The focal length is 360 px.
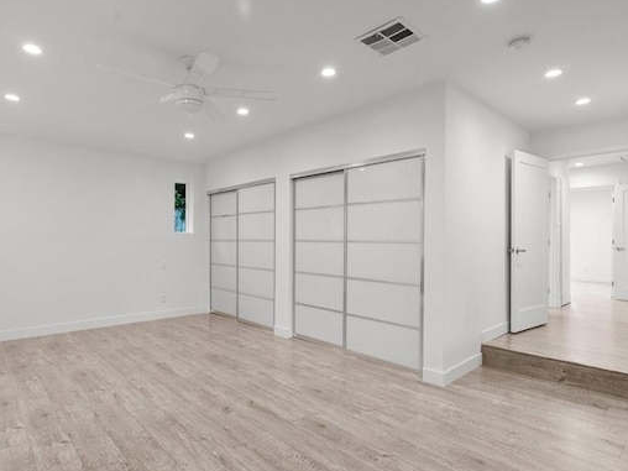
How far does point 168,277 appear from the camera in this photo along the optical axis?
6.21m

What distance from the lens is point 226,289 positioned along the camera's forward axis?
6.35 m

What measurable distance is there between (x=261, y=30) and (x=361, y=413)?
2963mm

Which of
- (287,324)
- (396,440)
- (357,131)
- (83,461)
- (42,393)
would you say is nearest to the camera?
(83,461)

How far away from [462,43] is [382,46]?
1.97ft

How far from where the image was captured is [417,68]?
322 cm

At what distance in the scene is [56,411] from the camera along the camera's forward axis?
2676 mm

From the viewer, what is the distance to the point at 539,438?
257 centimetres

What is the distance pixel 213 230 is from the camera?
669 centimetres

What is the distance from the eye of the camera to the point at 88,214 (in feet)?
17.5

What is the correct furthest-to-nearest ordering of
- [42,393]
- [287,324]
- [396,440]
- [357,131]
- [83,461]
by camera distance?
[287,324] > [357,131] > [42,393] > [396,440] > [83,461]

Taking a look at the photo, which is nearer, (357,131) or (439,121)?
(439,121)

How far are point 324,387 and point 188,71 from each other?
3099 mm

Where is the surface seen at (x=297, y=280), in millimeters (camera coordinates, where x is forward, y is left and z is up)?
(4994, 250, -627)

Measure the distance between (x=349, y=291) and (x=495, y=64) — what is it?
104 inches

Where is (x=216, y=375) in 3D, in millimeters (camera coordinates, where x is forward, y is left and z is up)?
(3546, 994, -1422)

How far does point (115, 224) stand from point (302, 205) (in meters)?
3.16

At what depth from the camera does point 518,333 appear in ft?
14.9

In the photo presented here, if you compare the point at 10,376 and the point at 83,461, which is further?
the point at 10,376

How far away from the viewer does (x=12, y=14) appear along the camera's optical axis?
7.27 feet

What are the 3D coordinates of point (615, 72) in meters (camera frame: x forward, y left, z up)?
(3.44, -2.66, 1.45)

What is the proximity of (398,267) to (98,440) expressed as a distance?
3.01 metres
